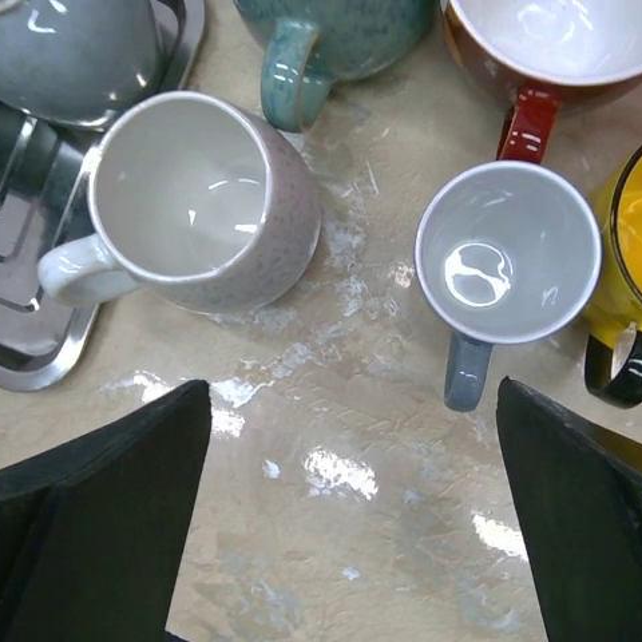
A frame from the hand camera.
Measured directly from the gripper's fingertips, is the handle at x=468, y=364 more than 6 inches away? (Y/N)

N

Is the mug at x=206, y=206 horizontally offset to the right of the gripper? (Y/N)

N

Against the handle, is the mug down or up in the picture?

up

